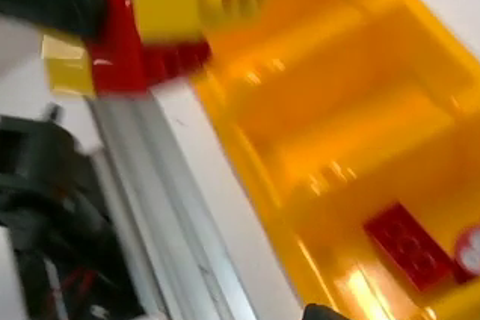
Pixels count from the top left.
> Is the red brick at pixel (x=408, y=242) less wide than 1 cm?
No.
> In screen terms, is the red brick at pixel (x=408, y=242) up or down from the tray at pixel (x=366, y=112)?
Down.
